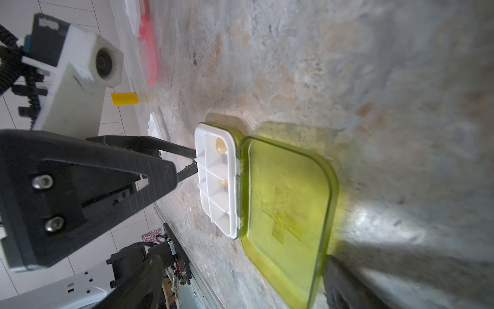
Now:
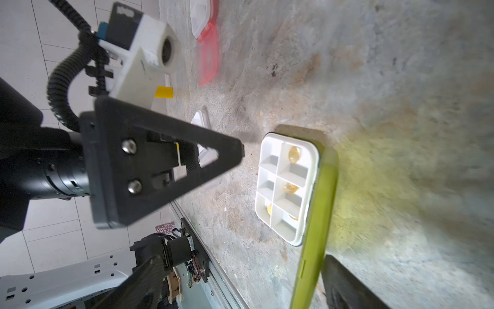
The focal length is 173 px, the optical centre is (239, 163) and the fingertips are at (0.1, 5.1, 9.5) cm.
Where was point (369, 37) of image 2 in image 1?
[249, 6]
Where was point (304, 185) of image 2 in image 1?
[227, 178]
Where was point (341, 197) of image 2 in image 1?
[259, 181]
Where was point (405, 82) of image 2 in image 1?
[280, 49]
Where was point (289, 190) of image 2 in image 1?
[224, 182]
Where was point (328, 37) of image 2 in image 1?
[223, 14]
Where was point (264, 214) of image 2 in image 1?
[208, 210]
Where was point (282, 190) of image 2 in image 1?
[218, 184]
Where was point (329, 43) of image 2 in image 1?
[225, 20]
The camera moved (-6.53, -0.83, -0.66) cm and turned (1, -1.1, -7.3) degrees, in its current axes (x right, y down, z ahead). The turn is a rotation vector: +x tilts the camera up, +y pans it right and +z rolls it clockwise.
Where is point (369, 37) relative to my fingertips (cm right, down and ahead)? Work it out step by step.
Same point in image 1: (249, 6)
Lens distortion: small
Without the rotation = (249, 6) rotated by (-1, 1.1, 7.3) degrees = (272, 14)
Parallax in x = 272 − 369 = -97 px
Pixels from centre = 272 − 239 = 33 px
Depth = (focal length × move right − pixels from centre × move ahead) ÷ parallax = (173 × (-6.53) − 33 × (-0.66)) ÷ (-97) = (-1129.69 − (-21.78)) ÷ (-97) = -1107.91 ÷ (-97) = 11.4 cm
Right of the camera ≈ 8.6 cm
Down from the camera ≈ -7.8 cm
Offset = (right, down, depth) − fingertips = (8.6, -7.8, 11.4) − (0.1, 5.1, 9.5) = (8.5, -12.9, 1.9) cm
Between the fingers? no
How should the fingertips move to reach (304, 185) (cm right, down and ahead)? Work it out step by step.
Same point in image 1: (227, 178)
Lens distortion: small
Without the rotation = (227, 178) rotated by (-1, 1.1, 7.3) degrees = (228, 180)
Parallax in x = 228 − 304 = -76 px
Pixels from centre = 228 − 239 = -11 px
Depth = (focal length × move right − pixels from centre × move ahead) ÷ parallax = (173 × (-6.53) − (-11) × (-0.66)) ÷ (-76) = (-1129.69 − 7.26) ÷ (-76) = -1136.95 ÷ (-76) = 15.0 cm
Right of the camera = (x − centre x) × depth ÷ focal length = (304 − 239) × 15.0 ÷ 173 = 5.6 cm
Down from the camera = (y − centre y) × depth ÷ focal length = (185 − 163) × 15.0 ÷ 173 = 1.9 cm
Offset = (right, down, depth) − fingertips = (5.6, 1.9, 15.0) − (0.1, 5.1, 9.5) = (5.5, -3.2, 5.5) cm
Between the fingers? no
